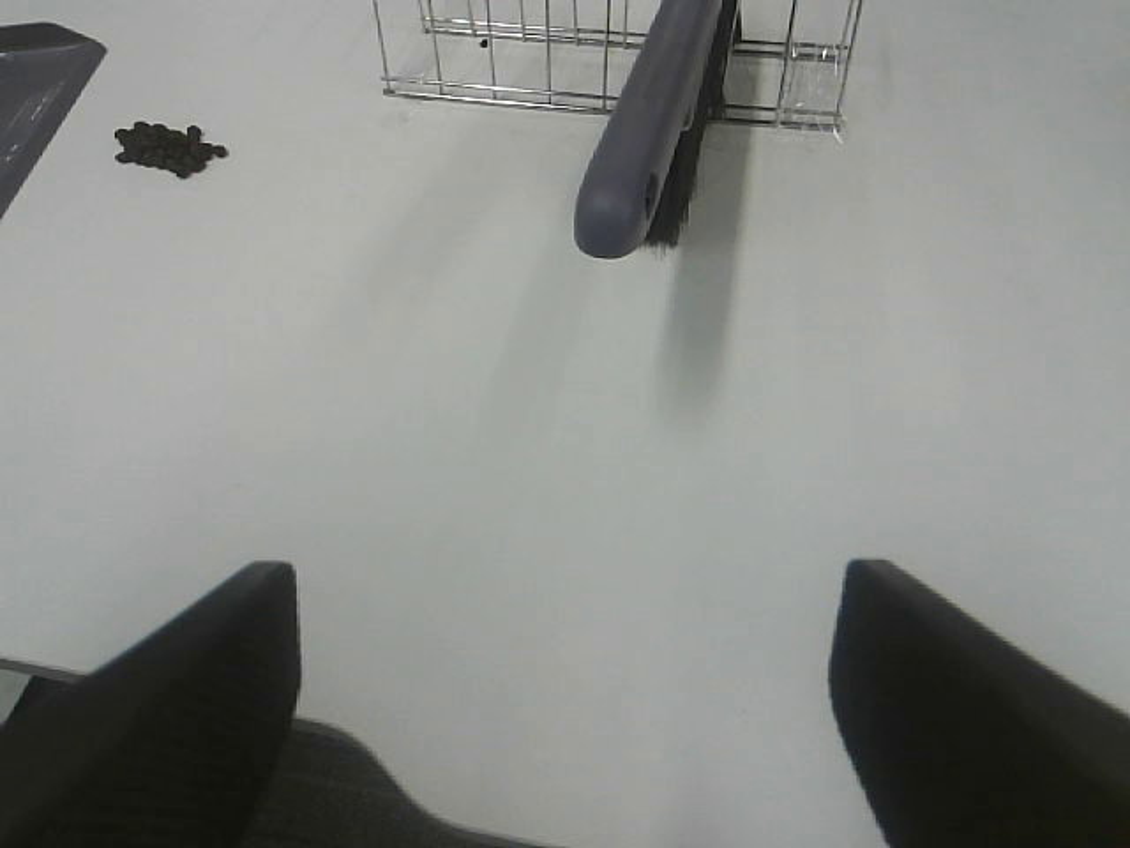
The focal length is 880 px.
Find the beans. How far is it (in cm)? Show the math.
Pixel: (168, 145)
Edges: (121, 147), (227, 155)
Apparent size = √((227 − 121)² + (155 − 147)²) = 106 px
Actual size ≈ 6.7 cm
Depth = focal length × actual size / apparent size = 880 × 6.7 / 106 = 55.6 cm
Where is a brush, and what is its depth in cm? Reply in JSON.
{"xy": [654, 124], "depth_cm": 35.1}
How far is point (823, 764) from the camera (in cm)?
31.9
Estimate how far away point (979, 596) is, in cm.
35.7
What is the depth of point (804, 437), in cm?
40.6
